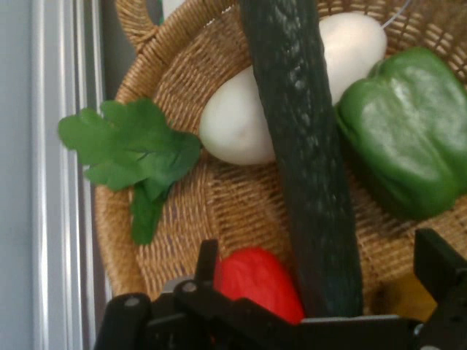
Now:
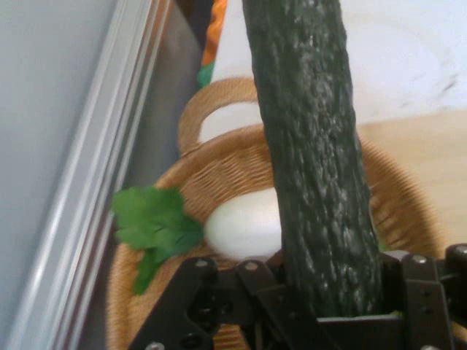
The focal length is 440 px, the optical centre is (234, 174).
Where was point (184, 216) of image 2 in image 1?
[170, 133]
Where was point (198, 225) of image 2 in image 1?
[192, 137]
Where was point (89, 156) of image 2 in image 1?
[56, 116]
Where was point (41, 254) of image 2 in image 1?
[41, 240]
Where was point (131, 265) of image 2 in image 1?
[121, 211]
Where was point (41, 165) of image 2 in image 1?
[5, 142]
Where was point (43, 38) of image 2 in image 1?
out of view
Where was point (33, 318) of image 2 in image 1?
[55, 311]
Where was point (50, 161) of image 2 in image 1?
[15, 135]
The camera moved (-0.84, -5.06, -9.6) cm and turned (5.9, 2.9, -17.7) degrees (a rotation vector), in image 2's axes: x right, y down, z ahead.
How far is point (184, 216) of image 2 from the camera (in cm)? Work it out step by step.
In image 1: (170, 133)
Lens distortion: small
Without the rotation = (170, 133) rotated by (-5.9, -2.9, 17.7) degrees = (157, 157)
Parallax in y = 157 - 216 = -59 px
Pixels from centre = 157 - 174 = -17 px
Depth = (focal length · move down - pixels from centre · move ahead) / parallax = (440 · (-5.06) - (-17) · (-9.6)) / (-59) = (-2226.4 - 163.2) / (-59) = -2389.6 / (-59) = 40.5 cm
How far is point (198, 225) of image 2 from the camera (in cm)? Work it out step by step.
In image 1: (192, 137)
Lens distortion: small
Without the rotation = (192, 137) rotated by (-5.9, -2.9, 17.7) degrees = (176, 167)
Parallax in y = 167 - 225 = -58 px
Pixels from centre = 167 - 174 = -7 px
Depth = (focal length · move down - pixels from centre · move ahead) / parallax = (440 · (-5.06) - (-7) · (-9.6)) / (-58) = (-2226.4 - 67.2) / (-58) = -2293.6 / (-58) = 39.5 cm
